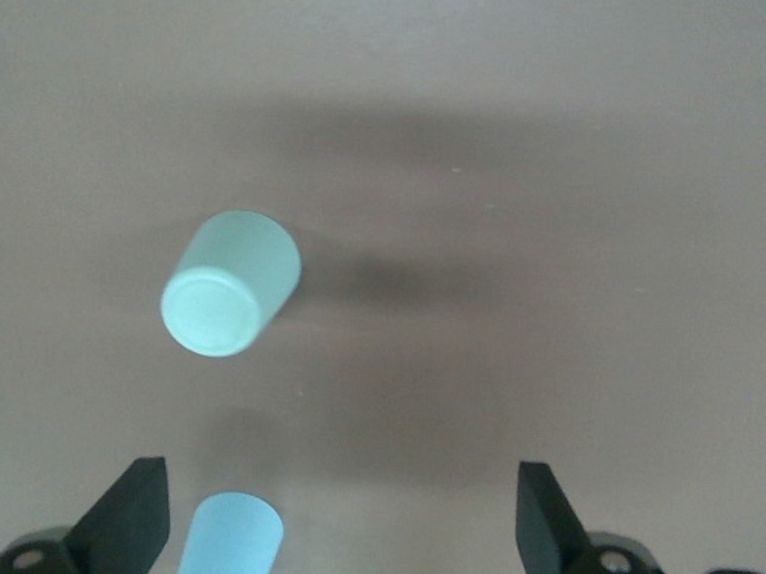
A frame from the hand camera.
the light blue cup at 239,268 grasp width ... 6 cm
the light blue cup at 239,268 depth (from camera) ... 33 cm
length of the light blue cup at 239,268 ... 10 cm
